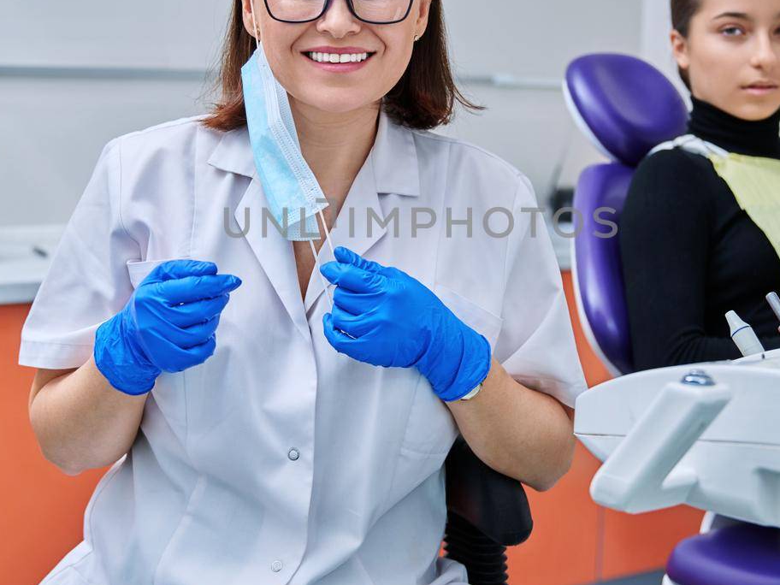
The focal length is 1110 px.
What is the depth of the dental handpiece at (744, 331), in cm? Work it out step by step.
Edge pixels: (728, 311), (755, 355)
Actual size ≈ 4.4 cm
Size in pixels = √((755 − 728)² + (355 − 311)²) = 52 px
Distance from the camera = focal length × actual size ÷ size in pixels = 1110 × 4.4 ÷ 52 = 93.9 cm
